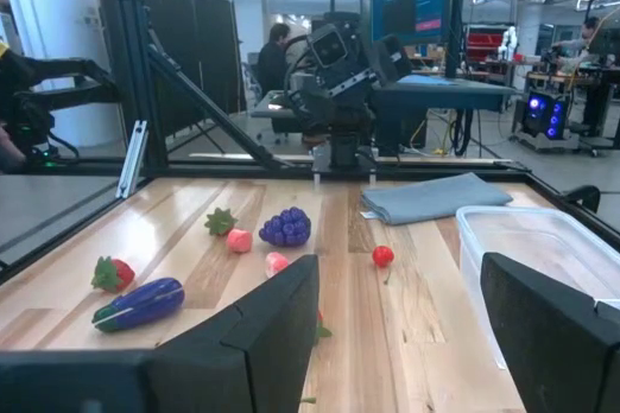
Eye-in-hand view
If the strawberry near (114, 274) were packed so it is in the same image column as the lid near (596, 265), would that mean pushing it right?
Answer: yes
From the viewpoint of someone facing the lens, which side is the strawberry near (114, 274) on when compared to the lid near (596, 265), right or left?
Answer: right
